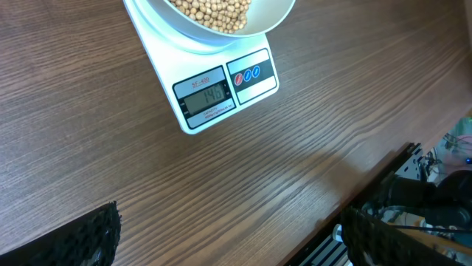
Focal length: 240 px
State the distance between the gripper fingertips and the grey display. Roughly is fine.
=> Roughly 200 millimeters.
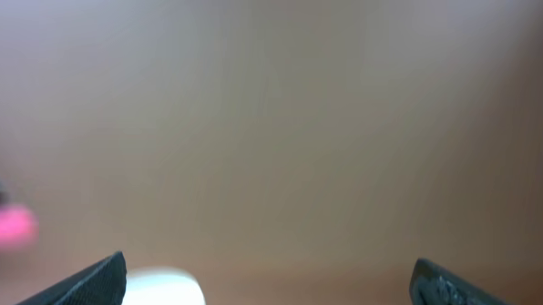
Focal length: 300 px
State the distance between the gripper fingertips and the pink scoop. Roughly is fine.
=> Roughly 397 millimeters.
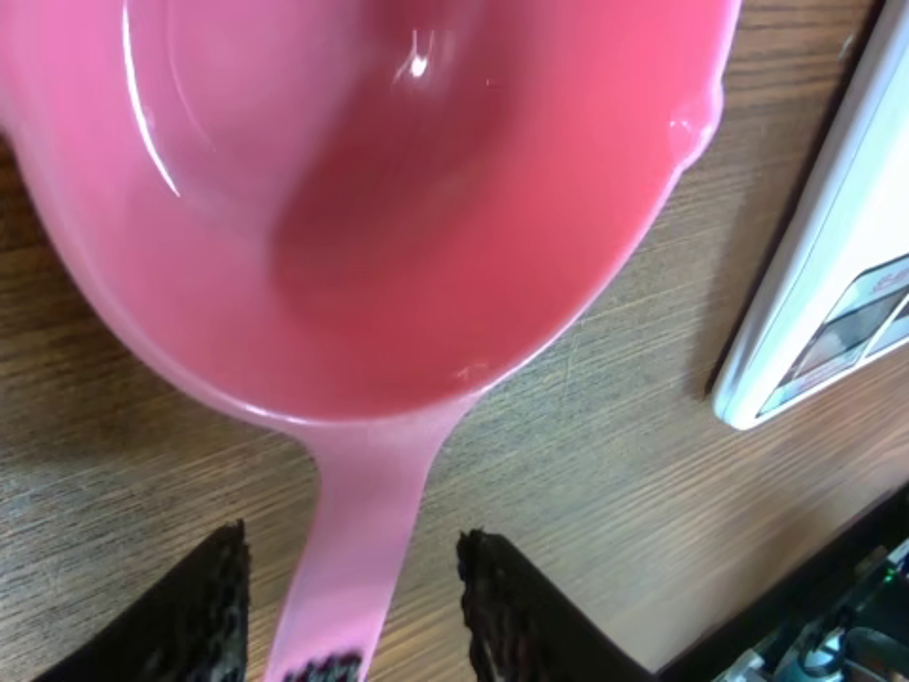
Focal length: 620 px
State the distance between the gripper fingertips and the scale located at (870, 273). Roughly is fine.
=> Roughly 159 millimeters.
